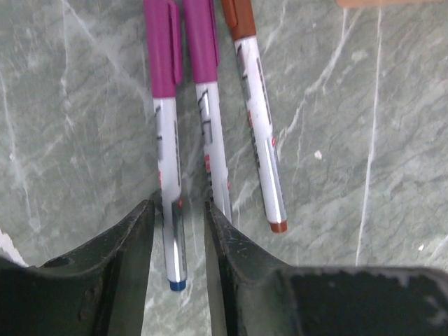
Judging by the camera view, is the silvery-white pen seen at (165, 62) within 3 centimeters of the gripper's fingertips, straight-line? Answer in JSON. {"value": false}
Hey, quick one: is the magenta cap seen at (163, 89) or the white pen seen at (233, 17) farther from the gripper's fingertips? Answer in JSON. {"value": "white pen"}
